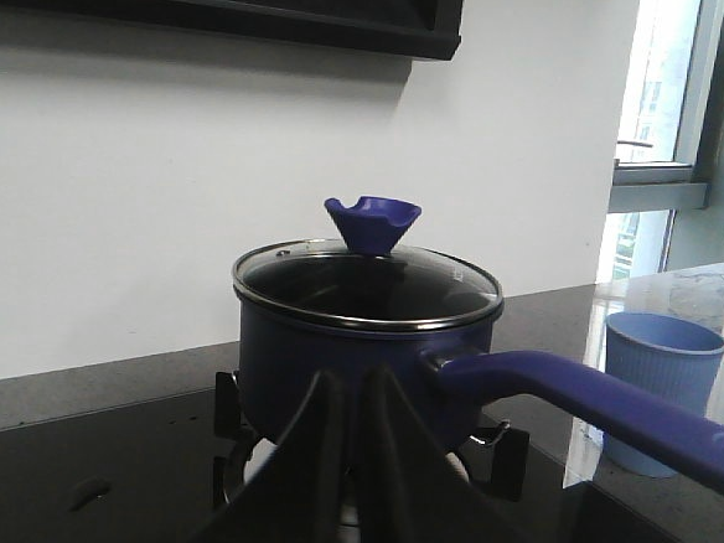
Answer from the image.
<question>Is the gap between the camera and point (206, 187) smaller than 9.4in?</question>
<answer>no</answer>
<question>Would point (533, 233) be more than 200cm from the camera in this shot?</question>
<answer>no</answer>
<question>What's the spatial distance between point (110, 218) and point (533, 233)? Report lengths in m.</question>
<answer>0.55</answer>
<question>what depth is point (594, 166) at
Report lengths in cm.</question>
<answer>87</answer>
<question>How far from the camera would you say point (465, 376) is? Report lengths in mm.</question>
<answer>244</answer>
